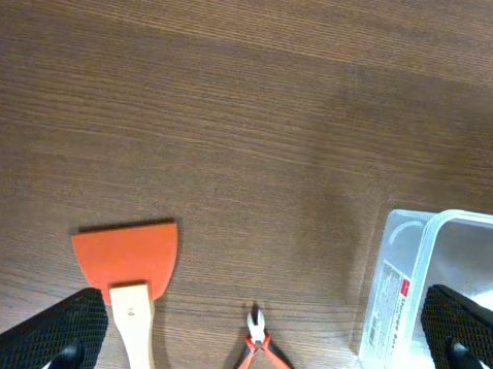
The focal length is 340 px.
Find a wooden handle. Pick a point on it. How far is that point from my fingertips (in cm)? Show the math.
Where the fingertips would meet: pixel (264, 304), depth: about 9.5 cm
Wooden handle: pixel (132, 303), depth: about 30.9 cm
Forward = object depth - fingertip depth = 30.9 - 9.5 = 21.4 cm
Right of the fingertips: about -12.4 cm
Down from the fingertips: about 7.5 cm
Total distance = sqrt(forward^2 + right^2 + down^2) = sqrt(21.4^2 + (-12.4)^2 + 7.5^2) = 25.8 cm
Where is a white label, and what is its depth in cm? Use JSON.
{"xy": [393, 282], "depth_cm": 28.3}
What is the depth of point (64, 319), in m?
0.077
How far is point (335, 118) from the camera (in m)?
0.327
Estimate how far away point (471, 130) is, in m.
0.335
